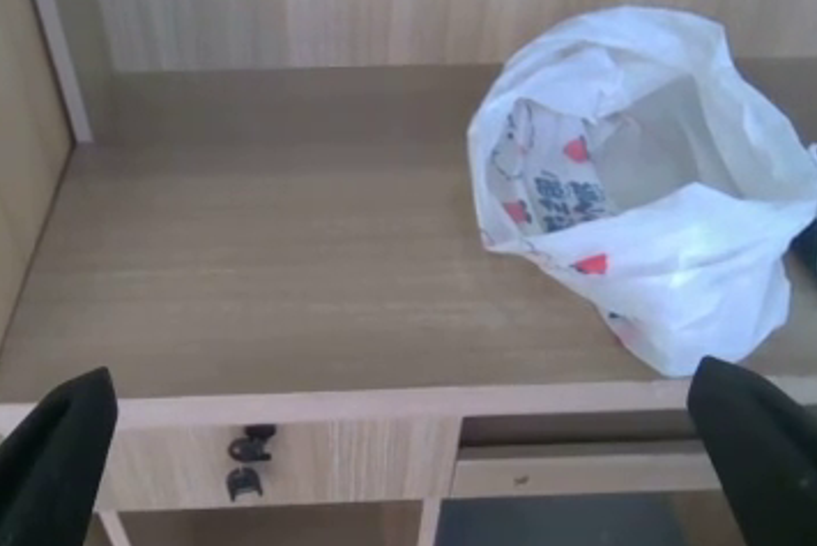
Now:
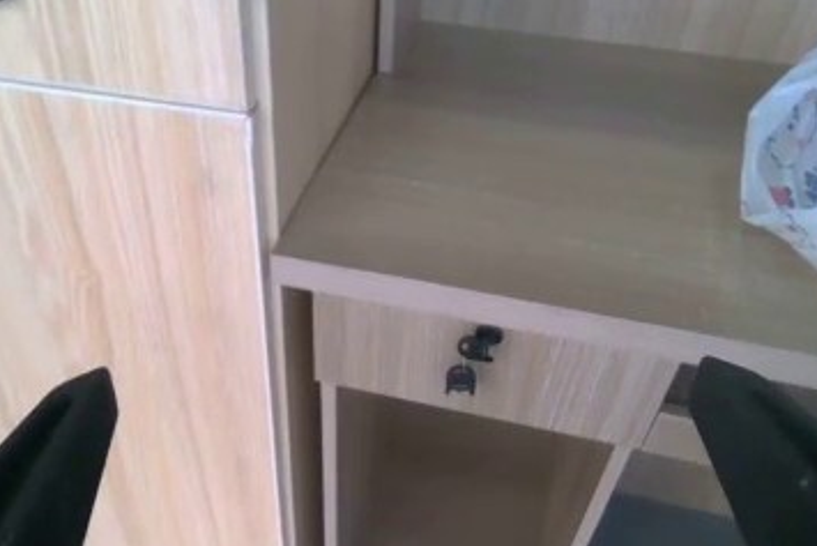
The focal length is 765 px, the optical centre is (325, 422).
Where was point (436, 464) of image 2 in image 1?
[262, 519]
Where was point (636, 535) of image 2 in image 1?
[471, 530]
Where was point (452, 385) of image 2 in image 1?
[236, 490]
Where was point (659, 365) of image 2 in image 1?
[442, 423]
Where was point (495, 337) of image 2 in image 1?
[268, 432]
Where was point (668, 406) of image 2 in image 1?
[463, 452]
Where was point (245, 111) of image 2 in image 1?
out of view
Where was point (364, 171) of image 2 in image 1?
[80, 270]
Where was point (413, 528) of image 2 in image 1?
out of view
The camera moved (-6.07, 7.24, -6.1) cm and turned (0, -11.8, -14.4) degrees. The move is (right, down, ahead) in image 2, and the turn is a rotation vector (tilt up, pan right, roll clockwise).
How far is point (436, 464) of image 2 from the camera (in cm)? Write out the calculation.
In image 1: (262, 519)
Lens distortion: small
With the camera's turn undone = (262, 519) rotated by (0, 11.8, 14.4) degrees = (396, 520)
Disparity in y = 520 − 464 = 56 px
Pixels from centre = 520 − 422 = 98 px
Depth = (focal length × move down − pixels from centre × move ahead) ÷ disparity = (765 × 7.24 − 98 × (-6.1)) ÷ 56 = (5538.6 − (-597.8)) ÷ 56 = 6136.4 ÷ 56 = 109.6 cm
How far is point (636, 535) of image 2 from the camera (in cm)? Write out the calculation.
In image 1: (471, 530)
Lens distortion: small
With the camera's turn undone = (471, 530) rotated by (0, 11.8, 14.4) degrees = (607, 592)
Disparity in y = 592 − 535 = 57 px
Pixels from centre = 592 − 422 = 170 px
Depth = (focal length × move down − pixels from centre × move ahead) ÷ disparity = (765 × 7.24 − 170 × (-6.1)) ÷ 57 = (5538.6 − (-1037)) ÷ 57 = 6575.6 ÷ 57 = 115.4 cm
